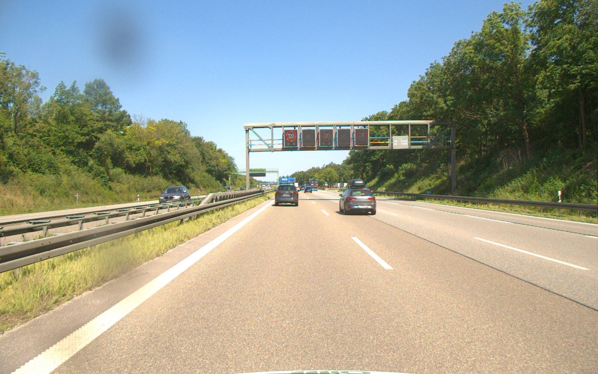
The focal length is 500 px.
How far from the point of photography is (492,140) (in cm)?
5664

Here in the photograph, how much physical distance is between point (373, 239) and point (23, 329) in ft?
34.1

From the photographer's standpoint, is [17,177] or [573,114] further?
[17,177]

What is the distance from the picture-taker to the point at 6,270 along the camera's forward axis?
6202 millimetres

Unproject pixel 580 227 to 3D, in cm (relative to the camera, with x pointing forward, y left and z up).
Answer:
(1902, -1046, -155)

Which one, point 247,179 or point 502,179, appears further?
point 247,179

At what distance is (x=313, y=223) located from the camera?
20332mm

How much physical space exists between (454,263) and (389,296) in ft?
11.3

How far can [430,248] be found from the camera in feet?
40.3

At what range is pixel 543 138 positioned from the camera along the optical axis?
50059 mm

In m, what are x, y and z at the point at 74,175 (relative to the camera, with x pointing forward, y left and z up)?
(68.25, 31.06, 1.12)

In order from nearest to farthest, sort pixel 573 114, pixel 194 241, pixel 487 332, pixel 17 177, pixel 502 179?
pixel 487 332 < pixel 194 241 < pixel 573 114 < pixel 502 179 < pixel 17 177

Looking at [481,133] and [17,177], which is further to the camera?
[481,133]

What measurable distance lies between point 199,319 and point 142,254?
4.71m

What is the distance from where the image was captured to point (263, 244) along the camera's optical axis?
13145 millimetres

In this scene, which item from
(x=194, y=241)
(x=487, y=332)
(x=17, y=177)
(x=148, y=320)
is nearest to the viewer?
(x=487, y=332)

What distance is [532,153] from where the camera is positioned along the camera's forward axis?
4764cm

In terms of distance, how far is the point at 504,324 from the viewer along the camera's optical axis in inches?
218

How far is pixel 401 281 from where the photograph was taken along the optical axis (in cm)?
812

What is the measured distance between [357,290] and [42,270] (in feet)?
15.0

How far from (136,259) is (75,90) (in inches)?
2816

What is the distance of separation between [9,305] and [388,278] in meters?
5.40

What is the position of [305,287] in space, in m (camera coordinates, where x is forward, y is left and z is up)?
(7.51, -0.03, -1.48)
